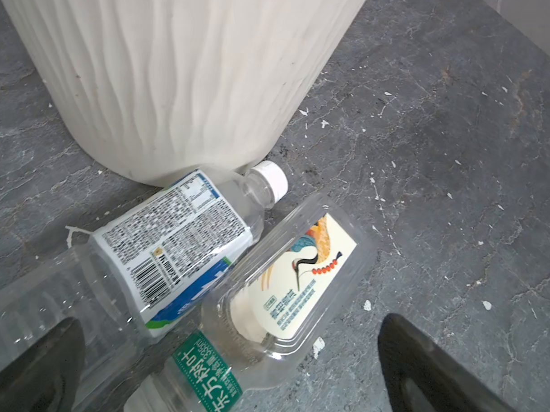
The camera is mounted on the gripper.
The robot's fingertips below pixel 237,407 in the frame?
No

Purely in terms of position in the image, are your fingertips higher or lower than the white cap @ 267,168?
Lower

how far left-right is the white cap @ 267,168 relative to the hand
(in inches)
Right 1.1 inches

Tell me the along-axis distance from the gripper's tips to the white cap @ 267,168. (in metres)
0.136 metres

